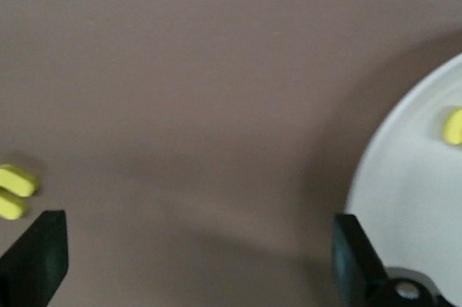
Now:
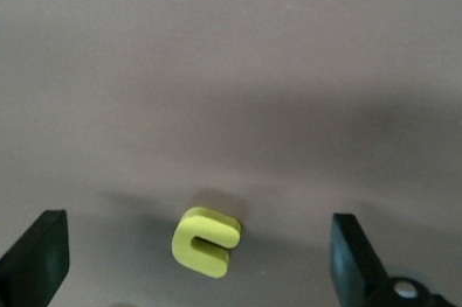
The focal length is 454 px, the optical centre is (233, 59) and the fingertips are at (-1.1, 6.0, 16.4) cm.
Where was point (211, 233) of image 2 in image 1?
[12, 185]
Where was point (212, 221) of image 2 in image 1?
[15, 175]
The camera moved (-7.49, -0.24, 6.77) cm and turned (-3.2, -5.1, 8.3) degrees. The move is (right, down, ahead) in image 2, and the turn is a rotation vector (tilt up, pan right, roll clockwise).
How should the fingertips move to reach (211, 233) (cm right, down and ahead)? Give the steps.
In image 1: (12, 185)
Lens distortion: small
Without the rotation = (12, 185) rotated by (3.2, 5.1, -8.3) degrees = (80, 180)
Shift in x = 80 − 211 = -131 px
Pixels from centre = 80 − 233 = -153 px
Depth = (focal length × move right − pixels from centre × move ahead) / shift = (454 × (-7.49) − (-153) × 6.77) / (-131) = (-3400.46 − (-1035.81)) / (-131) = -2364.65 / (-131) = 18.1 cm
Right of the camera = (x − centre x) × depth / focal length = (211 − 233) × 18.1 / 454 = -0.9 cm
Down from the camera = (y − centre y) × depth / focal length = (233 − 59) × 18.1 / 454 = 6.9 cm
From the fingertips = (right, down, depth) − fingertips = (-0.9, 6.9, 18.1) − (-1.1, 6.0, 16.4) = (0.2, 0.9, 1.7) cm
Between the fingers? maybe
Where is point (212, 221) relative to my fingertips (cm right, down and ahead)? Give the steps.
In image 1: (15, 175)
Lens distortion: small
Without the rotation = (15, 175) rotated by (3.2, 5.1, -8.3) degrees = (81, 171)
Shift in x = 81 − 212 = -131 px
Pixels from centre = 81 − 233 = -152 px
Depth = (focal length × move right − pixels from centre × move ahead) / shift = (454 × (-7.49) − (-152) × 6.77) / (-131) = (-3400.46 − (-1029.04)) / (-131) = -2371.42 / (-131) = 18.1 cm
Right of the camera = (x − centre x) × depth / focal length = (212 − 233) × 18.1 / 454 = -0.8 cm
Down from the camera = (y − centre y) × depth / focal length = (221 − 59) × 18.1 / 454 = 6.5 cm
From the fingertips = (right, down, depth) − fingertips = (-0.8, 6.5, 18.1) − (-1.1, 6.0, 16.4) = (0.3, 0.5, 1.7) cm
Between the fingers? no
